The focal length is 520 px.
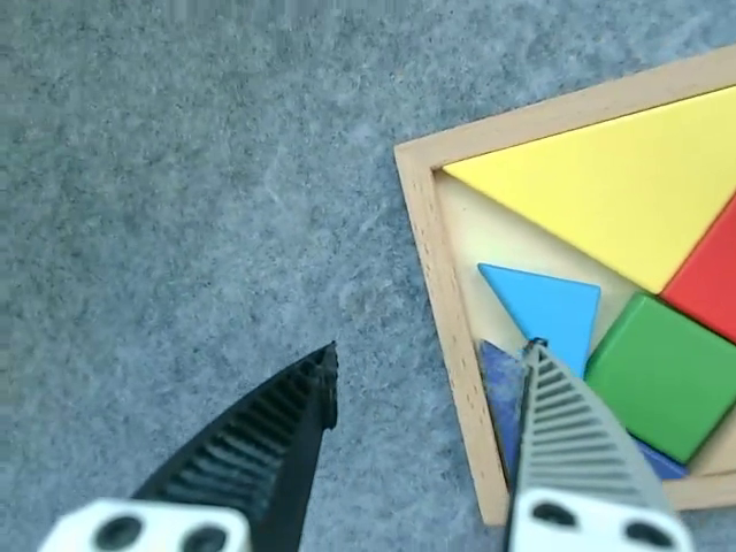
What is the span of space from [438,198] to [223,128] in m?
0.079

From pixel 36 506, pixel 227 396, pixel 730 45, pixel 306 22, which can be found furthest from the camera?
pixel 36 506

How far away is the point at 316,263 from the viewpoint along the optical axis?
17.5cm

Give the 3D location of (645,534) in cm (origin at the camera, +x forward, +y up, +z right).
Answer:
(7.1, -3.5, 3.8)

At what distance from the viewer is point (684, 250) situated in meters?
0.139

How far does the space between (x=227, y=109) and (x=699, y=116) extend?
0.463ft

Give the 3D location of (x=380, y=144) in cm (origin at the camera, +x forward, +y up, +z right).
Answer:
(16.6, 4.3, 0.4)

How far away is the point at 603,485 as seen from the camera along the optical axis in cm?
8.0

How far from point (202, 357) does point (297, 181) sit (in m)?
0.073

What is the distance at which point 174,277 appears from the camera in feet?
0.618

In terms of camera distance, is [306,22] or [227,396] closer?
[306,22]

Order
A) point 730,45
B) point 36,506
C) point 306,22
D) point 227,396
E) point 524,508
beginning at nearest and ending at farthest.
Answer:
point 524,508 → point 730,45 → point 306,22 → point 227,396 → point 36,506

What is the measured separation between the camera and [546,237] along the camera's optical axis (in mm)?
152

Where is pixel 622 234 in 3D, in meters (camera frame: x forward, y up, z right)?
(0.142, 0.012, 0.069)

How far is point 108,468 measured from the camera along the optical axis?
204 mm

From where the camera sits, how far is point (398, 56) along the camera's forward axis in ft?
0.530

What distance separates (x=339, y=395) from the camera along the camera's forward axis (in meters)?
0.177

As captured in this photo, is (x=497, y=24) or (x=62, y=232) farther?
(x=62, y=232)

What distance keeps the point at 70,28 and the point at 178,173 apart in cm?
6.8

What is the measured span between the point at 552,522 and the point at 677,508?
99 millimetres

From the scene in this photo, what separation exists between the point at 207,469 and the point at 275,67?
132 millimetres

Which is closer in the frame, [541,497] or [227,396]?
[541,497]

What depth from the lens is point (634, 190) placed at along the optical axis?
0.140 meters
